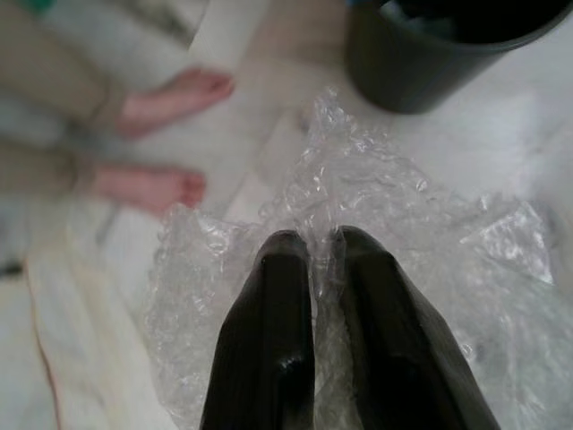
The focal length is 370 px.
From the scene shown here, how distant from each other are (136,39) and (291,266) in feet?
2.923

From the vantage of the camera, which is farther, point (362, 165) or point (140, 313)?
point (140, 313)

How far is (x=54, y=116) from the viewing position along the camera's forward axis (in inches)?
31.99

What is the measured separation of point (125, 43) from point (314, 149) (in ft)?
2.789

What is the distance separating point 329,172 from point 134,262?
0.685 meters

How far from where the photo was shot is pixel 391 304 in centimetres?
6.4

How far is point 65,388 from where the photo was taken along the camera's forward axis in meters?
0.707

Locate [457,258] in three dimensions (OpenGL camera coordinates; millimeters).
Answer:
(55, -15, -117)

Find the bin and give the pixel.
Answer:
(431, 50)

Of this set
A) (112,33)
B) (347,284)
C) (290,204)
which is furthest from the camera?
(112,33)

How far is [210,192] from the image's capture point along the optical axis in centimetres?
71.3

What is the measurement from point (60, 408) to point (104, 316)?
196 mm

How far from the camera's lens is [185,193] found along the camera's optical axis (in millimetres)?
701

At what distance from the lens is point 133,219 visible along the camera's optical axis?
28.70 inches

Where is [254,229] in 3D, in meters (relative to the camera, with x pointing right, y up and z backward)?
(-0.011, -0.006, -0.121)

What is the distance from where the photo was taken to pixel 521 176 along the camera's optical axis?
0.684 metres

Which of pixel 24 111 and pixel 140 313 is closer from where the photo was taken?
pixel 140 313

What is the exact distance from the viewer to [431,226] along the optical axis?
12.0cm
